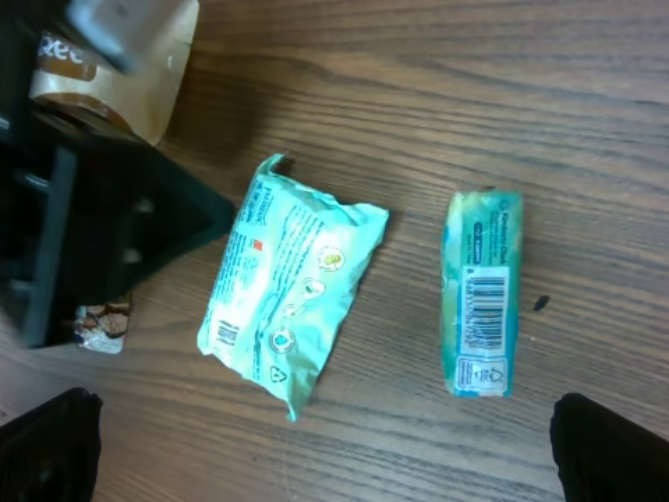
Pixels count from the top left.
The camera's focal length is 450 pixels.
If a scanner swept across the photo starting from its left edge, which would it reach first, the mint-green packet near (484,223) or the small packet near (304,239)?
the small packet
If you sort the mint-green packet near (484,223) and the small packet near (304,239) by negative x ascending, which is at index 0, the small packet near (304,239) or the mint-green packet near (484,223)?
the mint-green packet
